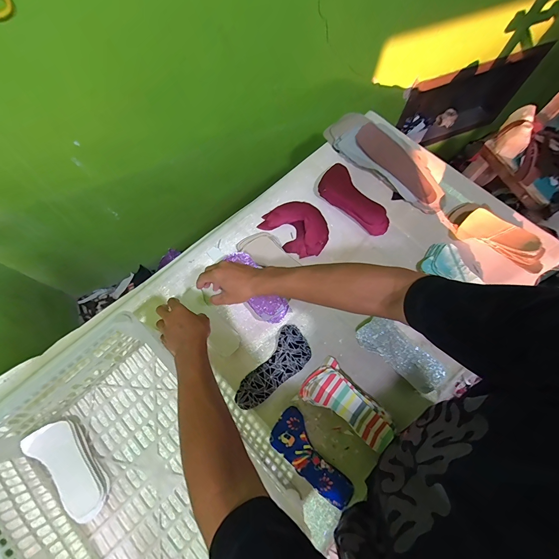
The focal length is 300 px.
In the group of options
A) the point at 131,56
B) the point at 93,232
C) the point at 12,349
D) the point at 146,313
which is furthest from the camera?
the point at 93,232

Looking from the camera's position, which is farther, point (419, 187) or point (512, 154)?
point (512, 154)

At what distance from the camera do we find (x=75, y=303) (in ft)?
4.28

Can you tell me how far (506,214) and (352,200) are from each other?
378 mm

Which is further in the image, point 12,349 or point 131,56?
point 12,349

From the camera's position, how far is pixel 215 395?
15.43 inches

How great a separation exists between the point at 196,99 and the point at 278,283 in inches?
24.27

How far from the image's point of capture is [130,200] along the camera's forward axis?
39.61 inches

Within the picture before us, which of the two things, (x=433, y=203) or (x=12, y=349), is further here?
(x=12, y=349)

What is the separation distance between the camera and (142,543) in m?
0.50

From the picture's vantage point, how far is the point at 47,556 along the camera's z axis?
16.77 inches

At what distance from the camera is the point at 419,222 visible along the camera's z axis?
0.72 meters

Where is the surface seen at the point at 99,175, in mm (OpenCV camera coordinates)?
(-530, -305, 872)

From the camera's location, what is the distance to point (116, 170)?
87.8cm

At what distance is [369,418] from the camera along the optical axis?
0.55m

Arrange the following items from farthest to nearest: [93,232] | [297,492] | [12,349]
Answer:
[93,232]
[12,349]
[297,492]

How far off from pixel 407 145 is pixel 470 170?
1.709ft

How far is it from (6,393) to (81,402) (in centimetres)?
14.7

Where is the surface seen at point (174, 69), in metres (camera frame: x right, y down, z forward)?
(-0.261, -0.522, 0.734)

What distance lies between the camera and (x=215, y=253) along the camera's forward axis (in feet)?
2.25

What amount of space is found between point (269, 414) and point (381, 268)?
358 mm

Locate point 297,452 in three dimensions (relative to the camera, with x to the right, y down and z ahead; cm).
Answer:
(3.4, 31.9, 54.6)

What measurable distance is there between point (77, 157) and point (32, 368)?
543 millimetres
